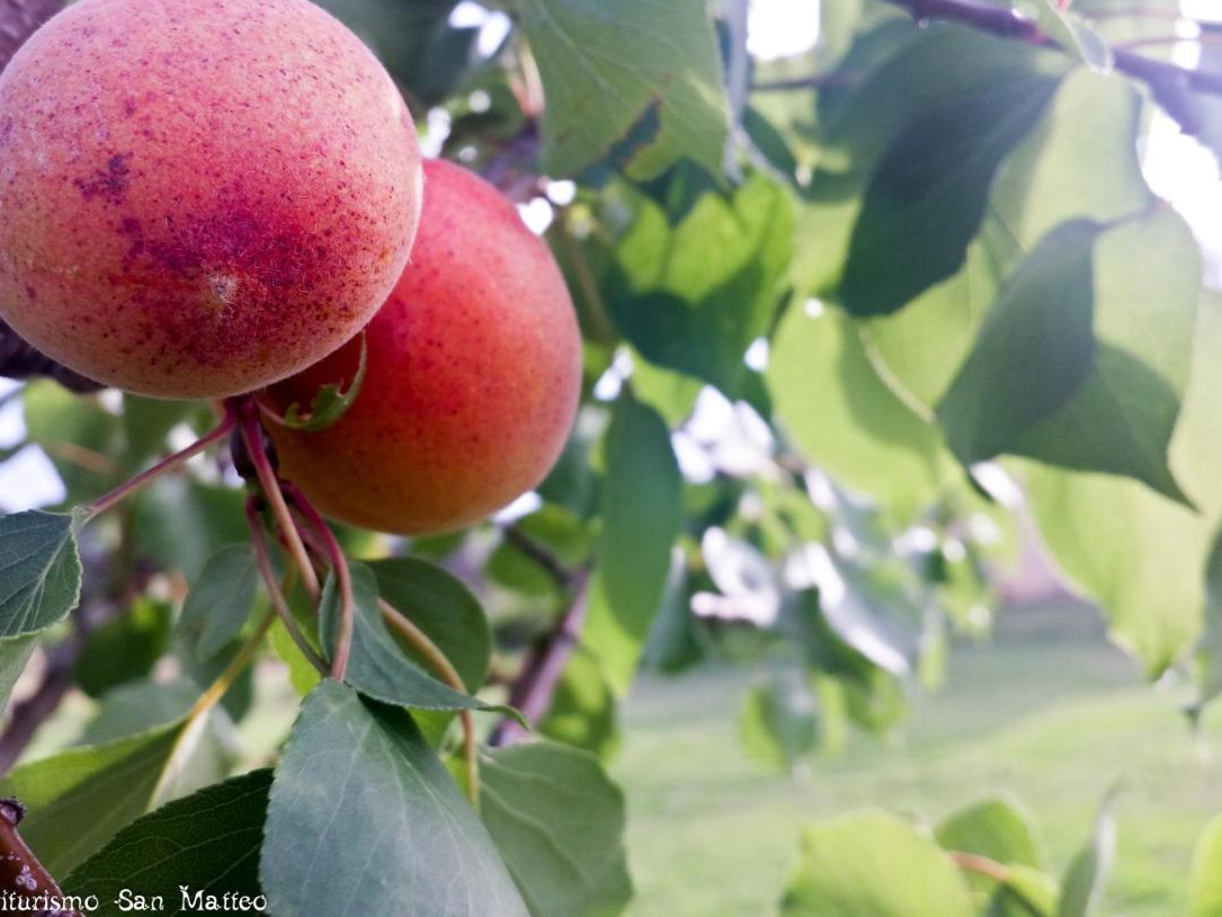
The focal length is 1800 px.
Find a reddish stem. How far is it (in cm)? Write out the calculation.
Position in the image: (276, 493)
Opposite edges: (241, 402), (317, 602)
Apparent size = sqrt((317 - 241)^2 + (602 - 402)^2) = 214 px
True size ≈ 2.5 cm
Distance from the camera = focal length * true size / apparent size = 1800 * 2.5 / 214 = 21.0 cm
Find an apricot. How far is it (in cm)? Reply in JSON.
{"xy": [194, 185], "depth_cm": 18.2}
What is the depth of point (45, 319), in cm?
18.7
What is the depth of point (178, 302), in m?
0.18
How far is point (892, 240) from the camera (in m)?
0.28
